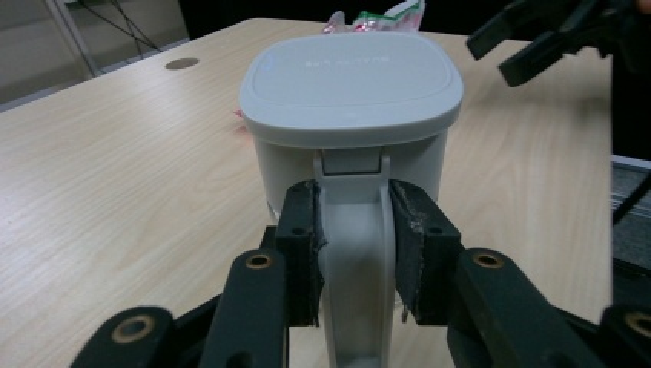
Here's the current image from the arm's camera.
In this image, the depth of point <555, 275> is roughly 18.2 centimetres.
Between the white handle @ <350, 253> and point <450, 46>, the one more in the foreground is the white handle @ <350, 253>.
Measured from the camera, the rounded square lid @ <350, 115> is 8.6 centimetres away.
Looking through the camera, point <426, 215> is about 8.1 centimetres away.
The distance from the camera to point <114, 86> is 44.2 centimetres.
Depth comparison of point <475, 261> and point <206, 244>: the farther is point <206, 244>.
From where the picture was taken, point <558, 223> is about 21.0 centimetres away.
